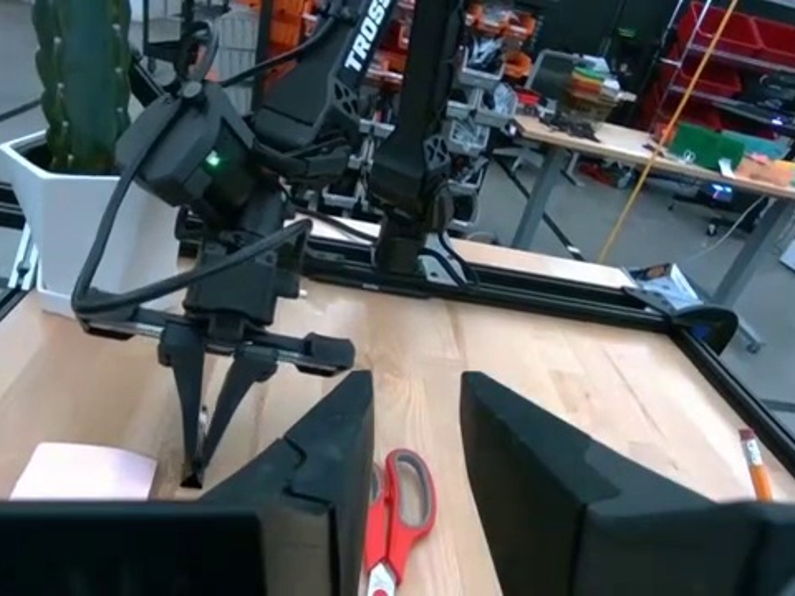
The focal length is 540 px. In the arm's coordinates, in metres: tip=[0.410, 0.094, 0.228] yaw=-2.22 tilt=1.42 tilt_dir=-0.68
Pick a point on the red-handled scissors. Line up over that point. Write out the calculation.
Red-handled scissors: at (396, 527)
Going straight down, the gripper lands: below the picture
Gap right in the picture ≈ 0.051 m
Gap up in the picture ≈ 0.144 m
Picture right, in the arm's axes = (cos(yaw), sin(yaw)) = (cos(-2.22), sin(-2.22)) = (-0.605, -0.797)
Picture up, in the arm's axes = (-sin(yaw), cos(yaw)) = (0.797, -0.605)
Move = gap right × picture right + gap up × picture up = 0.051 × (-0.605, -0.797) + 0.144 × (0.797, -0.605) = (0.084, -0.128) m
Goal = tip + move = (0.410, 0.094) + (0.084, -0.128) = (0.494, -0.034) m
Distance to move = √(0.084² + (-0.128)²) = 0.153 m
Lined up before moving (within 0.02 m)? 0.153 ≥ 0.02, so no
